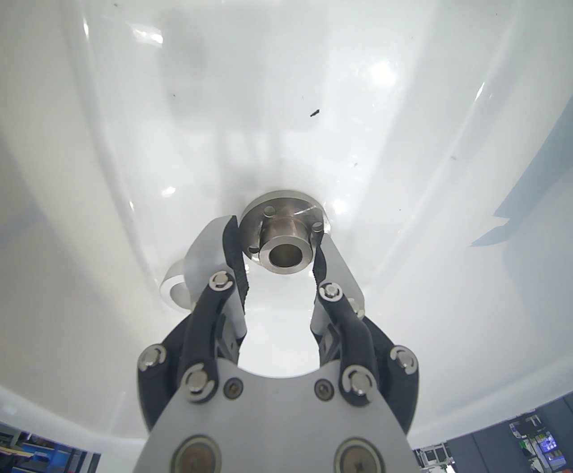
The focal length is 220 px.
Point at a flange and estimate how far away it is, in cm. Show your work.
Location: (281, 224)
Opposite edges: (260, 264), (303, 194)
Span in the image = √((303 − 260)² + (264 − 194)²) = 82 px
True span ≈ 4.7 cm
Distance = focal length × true span ÷ span in the image = 220 × 4.7 ÷ 82 = 12.6 cm
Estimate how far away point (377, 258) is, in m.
0.155
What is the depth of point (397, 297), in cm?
18.7
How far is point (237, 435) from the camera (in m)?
0.049
